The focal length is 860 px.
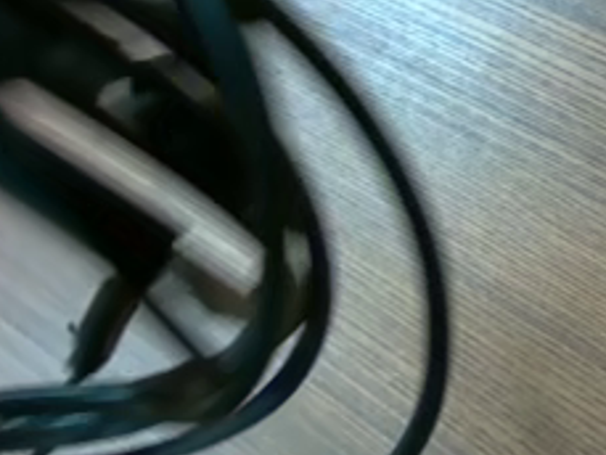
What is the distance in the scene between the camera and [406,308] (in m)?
0.325

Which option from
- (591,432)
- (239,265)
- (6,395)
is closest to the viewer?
(591,432)

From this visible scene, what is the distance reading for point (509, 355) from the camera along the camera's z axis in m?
0.300

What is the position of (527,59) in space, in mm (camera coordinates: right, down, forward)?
(80, -60, 298)

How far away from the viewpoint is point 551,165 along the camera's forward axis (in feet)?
0.959

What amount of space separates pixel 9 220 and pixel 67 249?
40 mm

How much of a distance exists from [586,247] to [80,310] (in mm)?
239

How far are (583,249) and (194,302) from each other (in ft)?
0.565

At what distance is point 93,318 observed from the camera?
415mm

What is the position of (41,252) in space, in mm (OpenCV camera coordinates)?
(-117, 12, 434)

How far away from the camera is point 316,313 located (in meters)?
0.347

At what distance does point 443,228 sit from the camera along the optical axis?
1.037ft

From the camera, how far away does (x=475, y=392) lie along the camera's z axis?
12.11 inches

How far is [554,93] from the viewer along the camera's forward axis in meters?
0.292

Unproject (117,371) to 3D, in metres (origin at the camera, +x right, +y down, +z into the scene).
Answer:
(-0.079, 0.064, 0.406)

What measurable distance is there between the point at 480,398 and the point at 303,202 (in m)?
0.106

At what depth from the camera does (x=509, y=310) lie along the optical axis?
301mm

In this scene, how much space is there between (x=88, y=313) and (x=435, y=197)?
0.593ft

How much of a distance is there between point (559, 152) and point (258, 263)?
13.5cm

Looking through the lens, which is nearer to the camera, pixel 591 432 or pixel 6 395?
pixel 591 432

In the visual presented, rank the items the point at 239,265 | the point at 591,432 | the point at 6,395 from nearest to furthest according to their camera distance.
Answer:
1. the point at 591,432
2. the point at 239,265
3. the point at 6,395
